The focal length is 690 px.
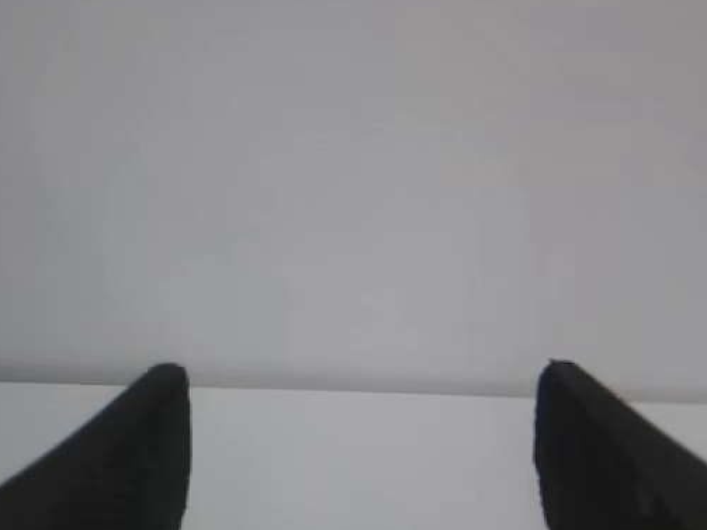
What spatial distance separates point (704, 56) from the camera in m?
0.555

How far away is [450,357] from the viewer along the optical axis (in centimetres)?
71.8

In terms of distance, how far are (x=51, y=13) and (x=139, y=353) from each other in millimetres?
332

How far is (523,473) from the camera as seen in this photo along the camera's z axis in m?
0.650

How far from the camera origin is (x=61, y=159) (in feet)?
1.895

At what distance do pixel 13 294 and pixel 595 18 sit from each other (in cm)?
56.2

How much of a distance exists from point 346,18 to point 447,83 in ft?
0.318

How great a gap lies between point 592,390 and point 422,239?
1.761 feet

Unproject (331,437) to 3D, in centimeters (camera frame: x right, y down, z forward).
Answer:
(-2.1, 16.2, 66.0)

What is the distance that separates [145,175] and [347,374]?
290mm

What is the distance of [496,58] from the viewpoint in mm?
547

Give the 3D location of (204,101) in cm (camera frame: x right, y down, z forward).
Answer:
(-12.1, -13.2, 55.6)

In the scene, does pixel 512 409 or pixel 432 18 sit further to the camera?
pixel 512 409

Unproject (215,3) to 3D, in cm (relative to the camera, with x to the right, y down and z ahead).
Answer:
(-10.4, -19.7, 51.5)

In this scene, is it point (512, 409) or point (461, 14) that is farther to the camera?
point (512, 409)

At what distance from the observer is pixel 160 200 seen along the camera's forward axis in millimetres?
603

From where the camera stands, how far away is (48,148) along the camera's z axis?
572mm

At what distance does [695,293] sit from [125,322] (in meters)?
0.556

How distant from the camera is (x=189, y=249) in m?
0.632

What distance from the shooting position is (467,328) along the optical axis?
697 mm
